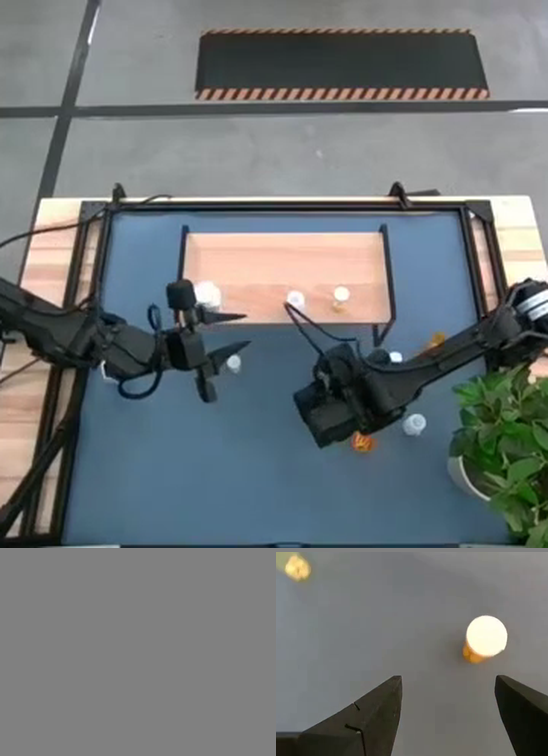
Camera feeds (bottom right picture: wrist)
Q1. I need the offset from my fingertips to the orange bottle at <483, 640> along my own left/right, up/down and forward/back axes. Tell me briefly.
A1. The orange bottle at <483, 640> is 22 mm to the right, 11 mm up and 40 mm forward.

